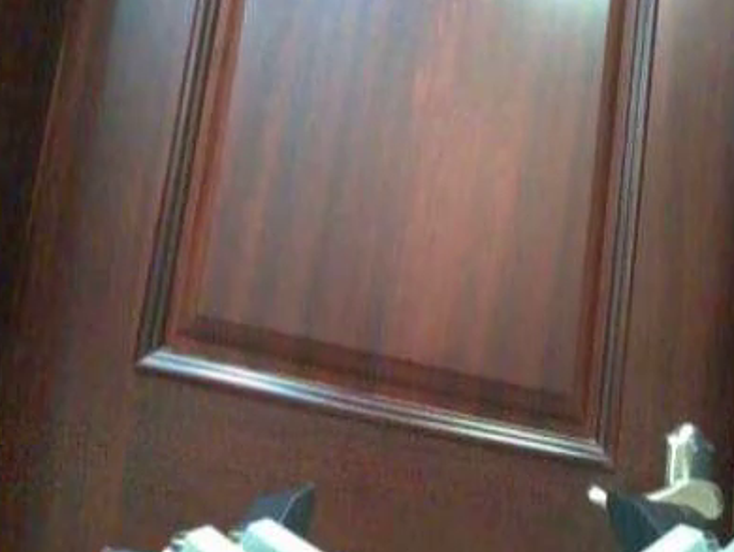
> Report the depth value at pixel column 217, row 511.
(A) 55.1cm
(B) 265.3cm
(C) 582.3cm
(D) 120.9cm
A
> Are the camera and pixel column 413, row 210 separated by more than 70cm?
(A) No
(B) Yes
A
> Compute the depth of pixel column 132, row 432 in camera coordinates.
(A) 29.9cm
(B) 56.3cm
B
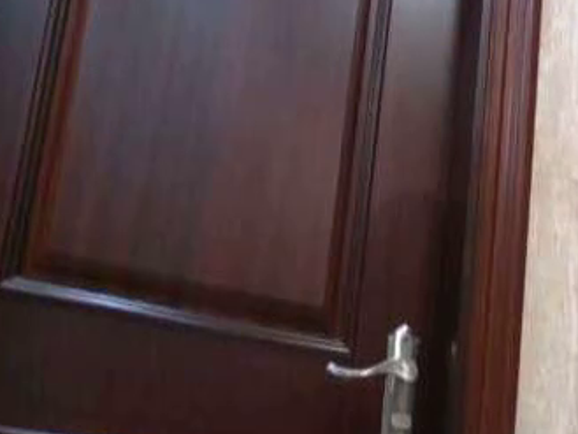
> Report the depth value at pixel column 23, row 76.
(A) 302.3cm
(B) 156.9cm
(C) 42.2cm
(D) 81.4cm
D
> Are the camera and pixel column 519, row 236 separated by more than 90cm?
(A) No
(B) Yes
A
> Compute the depth of pixel column 304, row 296 in camera coordinates.
(A) 36.3cm
(B) 52.8cm
(C) 111.5cm
(D) 76.7cm
D
